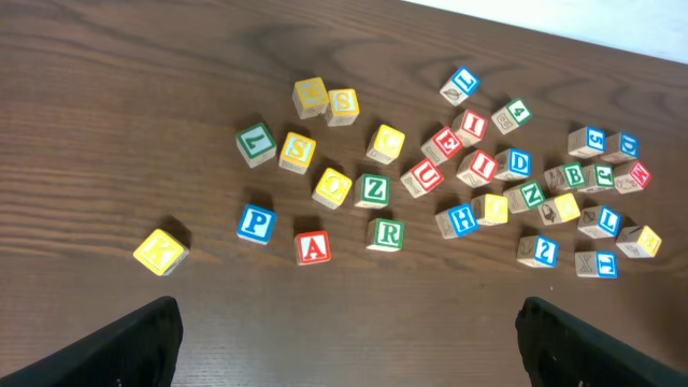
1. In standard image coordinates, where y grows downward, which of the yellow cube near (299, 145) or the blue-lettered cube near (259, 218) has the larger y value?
the blue-lettered cube
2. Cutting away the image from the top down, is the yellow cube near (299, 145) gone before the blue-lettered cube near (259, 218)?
yes
